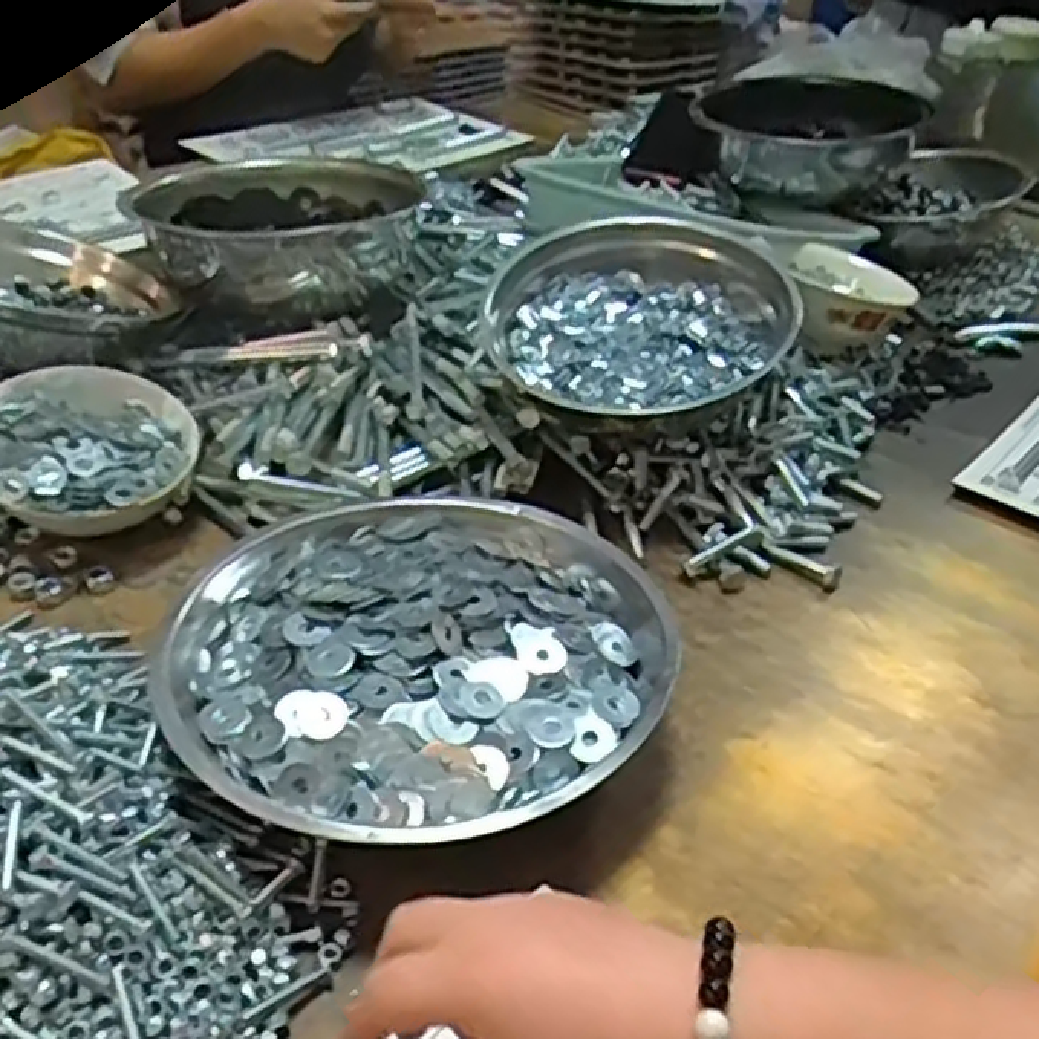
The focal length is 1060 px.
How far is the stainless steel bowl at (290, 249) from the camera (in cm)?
91.0
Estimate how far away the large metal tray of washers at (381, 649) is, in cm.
56.1
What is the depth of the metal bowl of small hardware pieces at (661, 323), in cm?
75.7
